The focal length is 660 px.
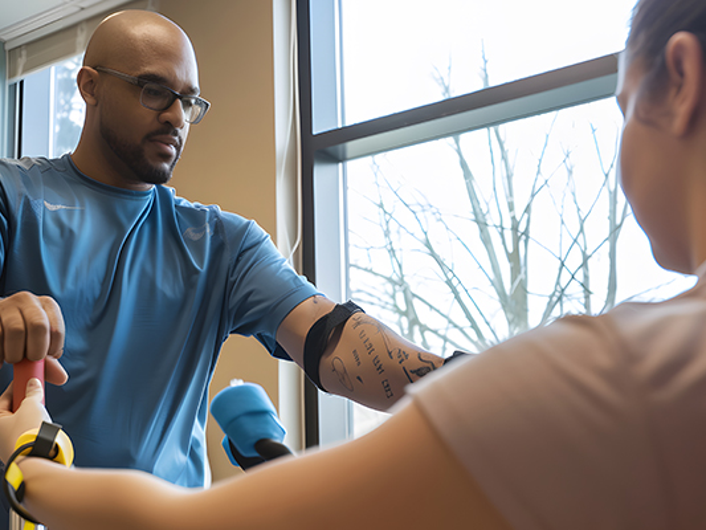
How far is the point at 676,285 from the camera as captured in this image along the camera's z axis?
1.89 m

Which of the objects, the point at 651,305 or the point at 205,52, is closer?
the point at 651,305

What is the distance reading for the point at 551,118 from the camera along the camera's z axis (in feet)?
7.03

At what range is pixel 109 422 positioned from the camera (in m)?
1.12

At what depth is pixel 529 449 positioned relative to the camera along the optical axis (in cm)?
32

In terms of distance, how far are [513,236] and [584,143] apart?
0.35 metres

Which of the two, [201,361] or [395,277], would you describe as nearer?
[201,361]

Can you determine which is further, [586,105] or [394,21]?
[394,21]

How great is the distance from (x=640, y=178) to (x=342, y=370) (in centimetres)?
69

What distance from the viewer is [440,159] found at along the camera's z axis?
2330 millimetres

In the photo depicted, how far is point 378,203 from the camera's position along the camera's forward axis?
2.45 metres

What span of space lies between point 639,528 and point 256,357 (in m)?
2.10

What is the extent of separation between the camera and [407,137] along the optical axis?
7.72 feet

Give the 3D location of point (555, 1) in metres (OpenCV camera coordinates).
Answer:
(0.65, -0.84, 2.15)

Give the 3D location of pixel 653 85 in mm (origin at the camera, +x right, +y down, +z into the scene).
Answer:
(216, -129, 487)

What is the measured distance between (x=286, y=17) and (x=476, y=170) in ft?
3.25

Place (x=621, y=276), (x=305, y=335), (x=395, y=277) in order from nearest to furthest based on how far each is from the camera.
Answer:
(x=305, y=335) → (x=621, y=276) → (x=395, y=277)

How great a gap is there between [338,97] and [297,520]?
2421 mm

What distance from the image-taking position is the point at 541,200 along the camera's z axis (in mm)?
2116

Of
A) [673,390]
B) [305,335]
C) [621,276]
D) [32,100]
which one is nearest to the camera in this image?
[673,390]

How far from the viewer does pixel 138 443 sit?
1135mm

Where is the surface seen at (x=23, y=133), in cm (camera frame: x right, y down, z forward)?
(-180, -72, 353)

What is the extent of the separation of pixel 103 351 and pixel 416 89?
63.8 inches
